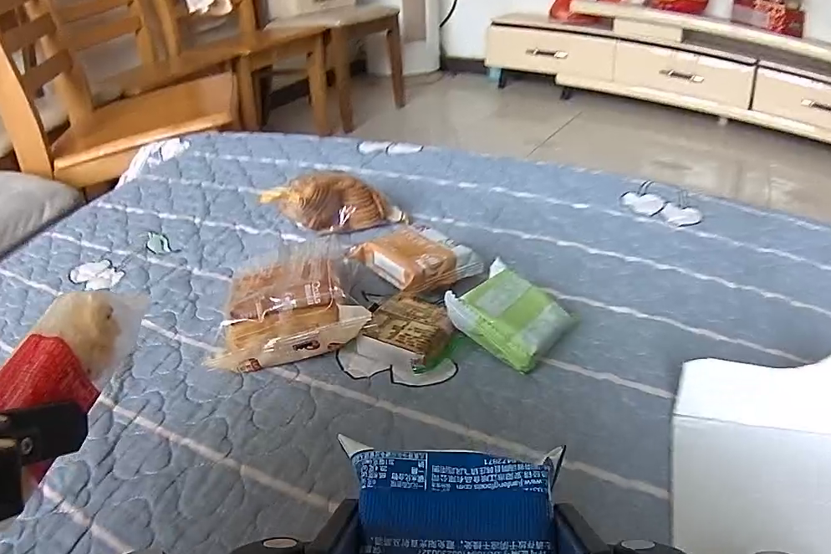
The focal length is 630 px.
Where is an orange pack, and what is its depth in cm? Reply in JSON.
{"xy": [409, 259], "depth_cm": 33.3}
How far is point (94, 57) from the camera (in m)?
1.424
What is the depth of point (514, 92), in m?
2.424
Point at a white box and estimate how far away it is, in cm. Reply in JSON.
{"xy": [828, 454], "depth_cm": 24.5}
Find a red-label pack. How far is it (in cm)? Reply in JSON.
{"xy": [51, 361], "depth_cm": 20.1}
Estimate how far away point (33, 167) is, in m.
0.838
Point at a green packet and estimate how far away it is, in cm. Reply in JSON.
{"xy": [511, 312], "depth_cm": 30.9}
